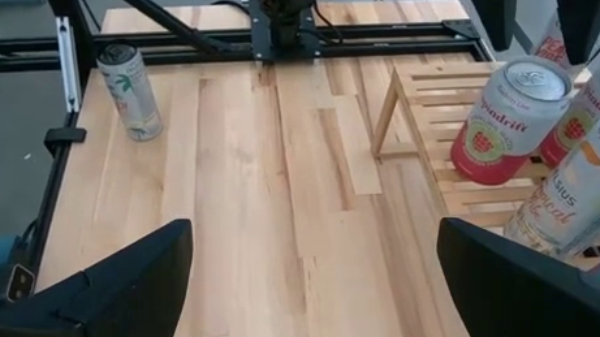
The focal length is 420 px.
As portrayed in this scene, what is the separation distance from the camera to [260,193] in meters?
0.61

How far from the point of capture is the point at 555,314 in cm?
7.0

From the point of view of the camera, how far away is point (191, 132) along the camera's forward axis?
672 millimetres

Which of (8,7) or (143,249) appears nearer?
(143,249)

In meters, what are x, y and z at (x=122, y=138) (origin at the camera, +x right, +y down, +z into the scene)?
(-0.284, -0.048, 0.657)

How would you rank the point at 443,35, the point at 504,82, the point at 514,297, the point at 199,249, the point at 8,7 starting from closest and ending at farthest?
1. the point at 514,297
2. the point at 504,82
3. the point at 199,249
4. the point at 443,35
5. the point at 8,7

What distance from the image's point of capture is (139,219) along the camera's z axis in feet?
1.89

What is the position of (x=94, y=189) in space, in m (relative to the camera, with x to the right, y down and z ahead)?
(-0.301, 0.030, 0.598)

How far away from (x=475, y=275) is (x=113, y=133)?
0.67 metres

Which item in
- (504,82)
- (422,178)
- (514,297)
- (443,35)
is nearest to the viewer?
(514,297)

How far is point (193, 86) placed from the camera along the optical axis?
0.73 meters

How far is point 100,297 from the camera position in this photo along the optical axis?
6.3cm

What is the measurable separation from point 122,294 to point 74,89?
0.72 meters

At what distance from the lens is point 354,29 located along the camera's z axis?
83.0 cm

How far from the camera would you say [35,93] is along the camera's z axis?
1.83 meters

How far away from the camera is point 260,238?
0.57 meters

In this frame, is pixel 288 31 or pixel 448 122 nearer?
pixel 448 122

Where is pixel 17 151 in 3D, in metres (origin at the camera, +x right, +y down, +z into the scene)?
(-1.144, -0.068, 1.633)

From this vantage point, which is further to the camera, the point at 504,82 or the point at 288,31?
the point at 288,31

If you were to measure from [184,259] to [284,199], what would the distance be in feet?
1.68

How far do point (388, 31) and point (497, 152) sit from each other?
1.694 feet

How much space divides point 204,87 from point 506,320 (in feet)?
2.32

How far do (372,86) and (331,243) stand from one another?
326 mm
